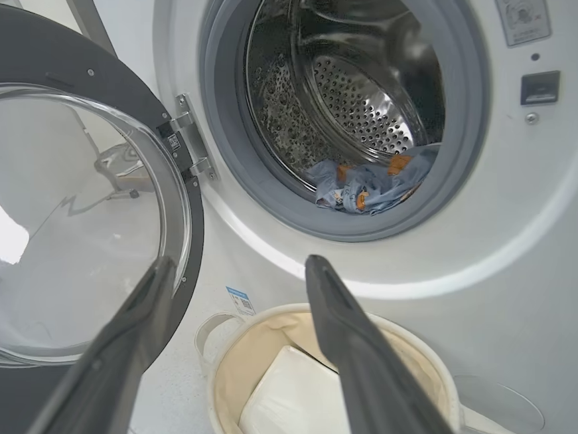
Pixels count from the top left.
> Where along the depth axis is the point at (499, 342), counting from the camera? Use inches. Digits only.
14.9
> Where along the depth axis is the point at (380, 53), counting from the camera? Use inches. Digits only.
25.1
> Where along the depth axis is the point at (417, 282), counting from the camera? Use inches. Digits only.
16.4
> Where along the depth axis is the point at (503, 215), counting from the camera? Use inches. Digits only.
12.7
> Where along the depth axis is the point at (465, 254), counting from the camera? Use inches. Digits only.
14.4
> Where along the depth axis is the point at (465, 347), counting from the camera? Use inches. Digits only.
16.1
